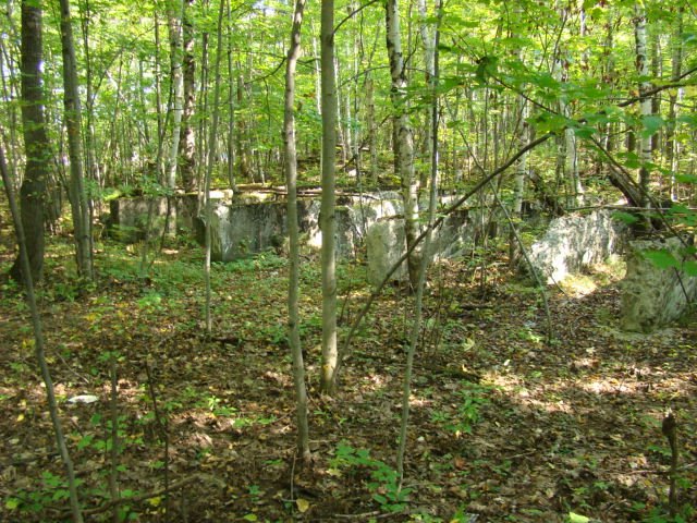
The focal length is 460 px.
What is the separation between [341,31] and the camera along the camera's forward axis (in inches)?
618

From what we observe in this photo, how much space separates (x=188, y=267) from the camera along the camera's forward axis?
9.12 m

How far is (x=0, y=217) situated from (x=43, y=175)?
291 inches

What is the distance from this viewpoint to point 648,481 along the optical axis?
123 inches

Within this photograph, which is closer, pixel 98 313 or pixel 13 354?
pixel 13 354

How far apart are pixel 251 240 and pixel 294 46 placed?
7.92m

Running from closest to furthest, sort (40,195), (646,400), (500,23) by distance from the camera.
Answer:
(646,400)
(500,23)
(40,195)

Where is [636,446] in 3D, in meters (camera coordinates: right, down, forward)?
(2.27, 1.46, 3.62)

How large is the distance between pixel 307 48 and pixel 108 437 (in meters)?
19.3

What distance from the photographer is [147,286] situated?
7.71m

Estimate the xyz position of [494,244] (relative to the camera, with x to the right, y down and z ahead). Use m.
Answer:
(2.87, -0.33, 9.02)

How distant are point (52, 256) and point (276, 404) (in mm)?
7027

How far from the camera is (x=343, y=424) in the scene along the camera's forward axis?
3.81 meters

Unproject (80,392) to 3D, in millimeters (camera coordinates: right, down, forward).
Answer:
(-2366, 1157, 4051)

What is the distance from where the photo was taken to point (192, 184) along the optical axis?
1284cm

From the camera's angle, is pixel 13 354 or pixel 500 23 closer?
pixel 13 354

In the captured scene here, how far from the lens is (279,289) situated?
8.10 m

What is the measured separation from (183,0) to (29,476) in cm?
657

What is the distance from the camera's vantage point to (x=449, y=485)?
10.2 feet

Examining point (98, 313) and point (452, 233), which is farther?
point (452, 233)

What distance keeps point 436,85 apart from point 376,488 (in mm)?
2562

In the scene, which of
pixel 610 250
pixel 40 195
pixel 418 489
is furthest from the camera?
pixel 610 250

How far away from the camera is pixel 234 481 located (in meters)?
2.97
